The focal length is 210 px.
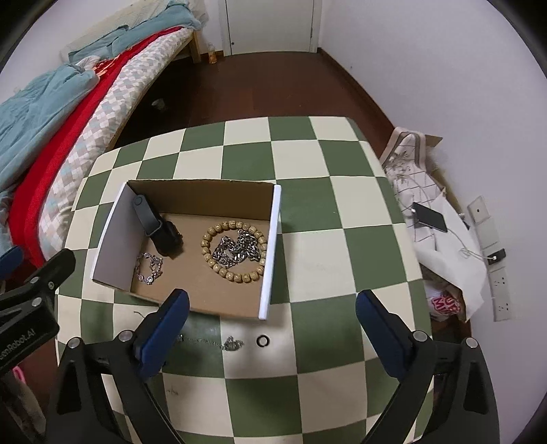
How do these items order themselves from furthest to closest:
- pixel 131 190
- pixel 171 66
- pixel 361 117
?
pixel 171 66, pixel 361 117, pixel 131 190

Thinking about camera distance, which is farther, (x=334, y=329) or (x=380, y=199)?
(x=380, y=199)

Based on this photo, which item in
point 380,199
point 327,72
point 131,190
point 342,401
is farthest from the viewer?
point 327,72

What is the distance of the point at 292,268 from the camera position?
0.22 metres

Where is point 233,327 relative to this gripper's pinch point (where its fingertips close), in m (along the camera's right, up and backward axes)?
(-0.041, -0.061, -0.069)

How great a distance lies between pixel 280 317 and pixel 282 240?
0.281ft

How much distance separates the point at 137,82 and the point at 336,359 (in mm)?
935

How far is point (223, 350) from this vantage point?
18.8 centimetres

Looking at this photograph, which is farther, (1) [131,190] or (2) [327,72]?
(2) [327,72]

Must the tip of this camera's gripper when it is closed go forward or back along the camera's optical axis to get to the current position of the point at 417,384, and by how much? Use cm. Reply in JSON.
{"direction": "back", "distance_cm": 8.9}

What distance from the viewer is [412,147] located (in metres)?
0.54

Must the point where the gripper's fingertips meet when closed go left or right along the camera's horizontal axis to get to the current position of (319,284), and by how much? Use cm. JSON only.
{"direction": "right", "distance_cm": 4.9}

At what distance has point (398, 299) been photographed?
207mm

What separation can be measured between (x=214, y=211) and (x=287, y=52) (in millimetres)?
2144

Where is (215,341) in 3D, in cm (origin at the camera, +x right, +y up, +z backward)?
(-5.8, -11.3, -19.1)

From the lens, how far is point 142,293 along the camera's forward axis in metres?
0.21

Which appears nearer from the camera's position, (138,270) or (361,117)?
(138,270)

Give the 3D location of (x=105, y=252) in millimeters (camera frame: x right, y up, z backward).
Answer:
(-171, -21, -166)

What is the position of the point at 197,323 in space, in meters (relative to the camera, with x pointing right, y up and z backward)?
(-0.080, -0.097, -0.199)

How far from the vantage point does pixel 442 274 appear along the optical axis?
0.41 metres

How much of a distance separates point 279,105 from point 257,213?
106.0 centimetres

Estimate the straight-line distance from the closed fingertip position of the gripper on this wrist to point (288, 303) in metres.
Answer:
0.09

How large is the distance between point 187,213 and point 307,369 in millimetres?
225

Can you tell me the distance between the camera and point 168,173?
0.28 m

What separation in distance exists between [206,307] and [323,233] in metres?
0.15

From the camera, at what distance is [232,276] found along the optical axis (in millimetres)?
213

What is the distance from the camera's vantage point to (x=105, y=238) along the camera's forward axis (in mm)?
165
